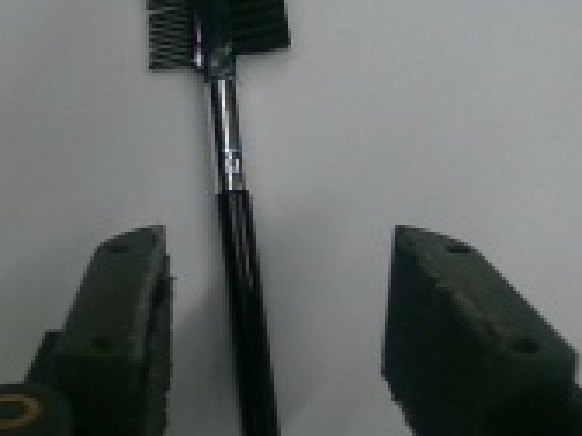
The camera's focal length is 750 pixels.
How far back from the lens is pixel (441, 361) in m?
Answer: 0.085
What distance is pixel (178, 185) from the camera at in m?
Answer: 0.132
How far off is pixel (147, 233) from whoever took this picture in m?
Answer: 0.099
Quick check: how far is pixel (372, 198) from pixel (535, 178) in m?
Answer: 0.030
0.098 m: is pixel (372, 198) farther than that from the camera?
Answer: yes
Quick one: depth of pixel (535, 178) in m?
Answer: 0.140
